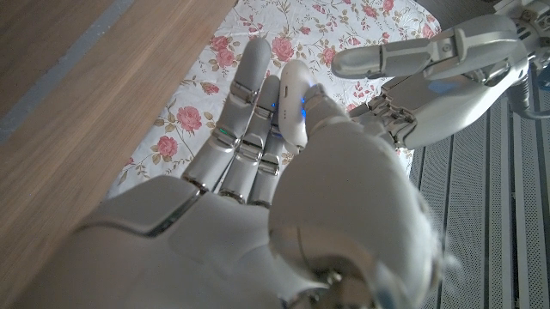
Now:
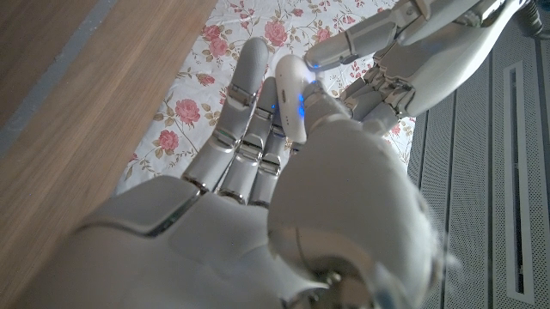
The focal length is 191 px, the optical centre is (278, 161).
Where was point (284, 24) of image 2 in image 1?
[292, 40]
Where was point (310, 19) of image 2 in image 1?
[317, 37]
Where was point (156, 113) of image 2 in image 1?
[157, 118]
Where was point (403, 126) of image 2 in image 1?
[403, 148]
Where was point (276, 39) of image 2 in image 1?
[282, 54]
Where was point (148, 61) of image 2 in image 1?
[153, 67]
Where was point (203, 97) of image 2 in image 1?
[206, 105]
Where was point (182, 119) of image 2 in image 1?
[183, 126]
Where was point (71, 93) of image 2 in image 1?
[71, 95]
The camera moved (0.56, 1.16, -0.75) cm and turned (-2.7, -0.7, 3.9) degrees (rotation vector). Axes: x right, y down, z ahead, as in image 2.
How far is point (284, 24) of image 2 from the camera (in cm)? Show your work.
Match in image 1: (292, 40)
Lens distortion: small, but non-square pixels can throw off triangulation
Estimated depth ≈ 65.0 cm
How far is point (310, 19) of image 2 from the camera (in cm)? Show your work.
Match in image 1: (317, 37)
Lens distortion: small, but non-square pixels can throw off triangulation
Estimated depth ≈ 68.5 cm
